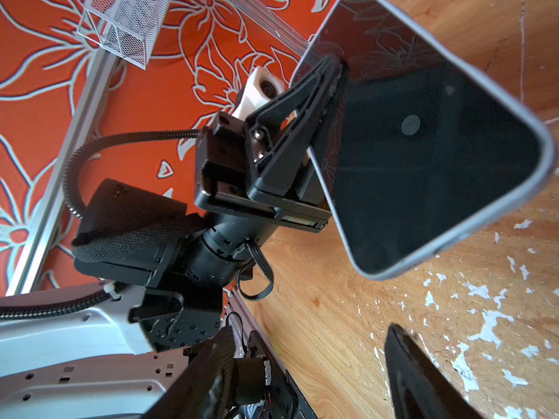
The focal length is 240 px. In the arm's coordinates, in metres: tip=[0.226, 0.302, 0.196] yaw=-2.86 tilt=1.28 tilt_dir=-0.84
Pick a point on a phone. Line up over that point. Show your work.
Phone: at (418, 145)
Going straight down, the gripper lands at: (500, 347)
Offset right in the image ≈ 0.060 m, ignoring height (the point only appears left of the landing spot because of the viewpoint)
Offset up in the image ≈ 0.055 m
Image right, in the arm's axes = (cos(yaw), sin(yaw)) = (cos(-2.86), sin(-2.86)) = (-0.961, -0.278)
Image up, in the arm's axes = (-sin(yaw), cos(yaw)) = (0.278, -0.961)
Move = offset right × image right + offset up × image up = 0.060 × (-0.961, -0.278) + 0.055 × (0.278, -0.961) = (-0.042, -0.070) m
Target = tip + move = (0.226, 0.302) + (-0.042, -0.070) = (0.184, 0.232) m
Length of the move = √((-0.042)² + (-0.070)²) = 0.082 m
Lined up to begin with (within 0.02 m)? 0.082 ≥ 0.02, so no
